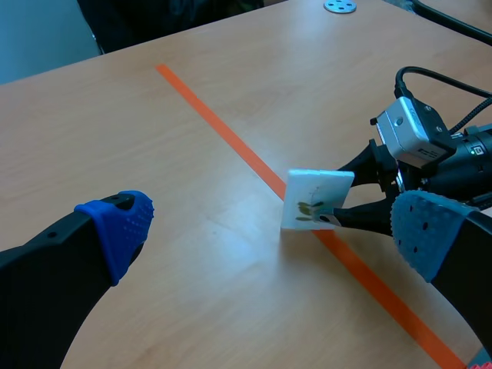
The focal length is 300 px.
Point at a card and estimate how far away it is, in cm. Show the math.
Location: (315, 198)
Endpoints: (285, 198), (344, 202)
Apparent size = √((344 − 285)² + (202 − 198)²) = 59 px
Real size ≈ 6.0 cm
Depth = focal length × real size ÷ apparent size = 300 × 6.0 ÷ 59 = 30.5 cm
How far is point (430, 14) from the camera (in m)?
0.694
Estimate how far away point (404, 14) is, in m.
0.662
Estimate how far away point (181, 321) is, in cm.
28.0
